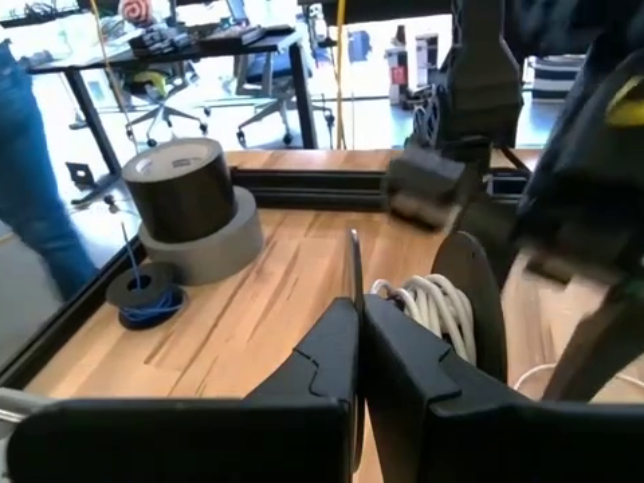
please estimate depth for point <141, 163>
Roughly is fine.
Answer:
Point <141, 163> sits about 18 inches away.
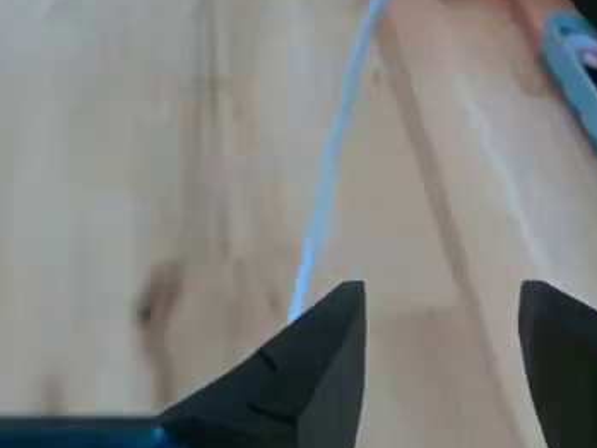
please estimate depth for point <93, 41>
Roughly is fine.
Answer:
Point <93, 41> sits about 12 inches away.
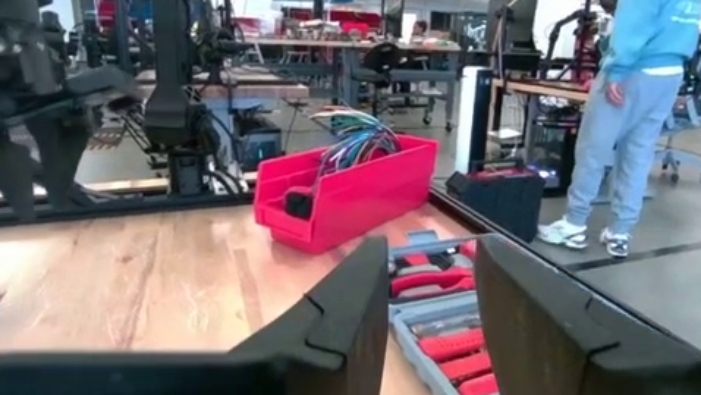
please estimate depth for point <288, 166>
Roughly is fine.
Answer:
Point <288, 166> sits about 24 inches away.
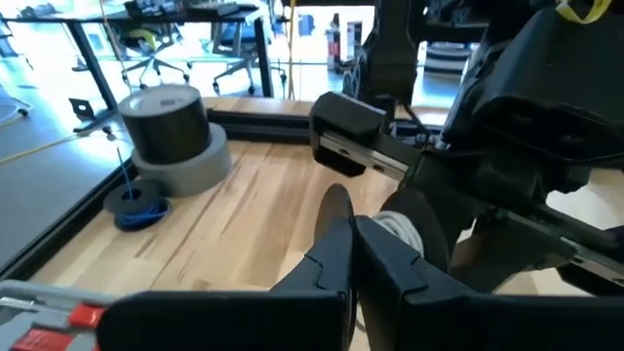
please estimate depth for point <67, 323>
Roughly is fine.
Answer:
Point <67, 323> sits about 11 inches away.
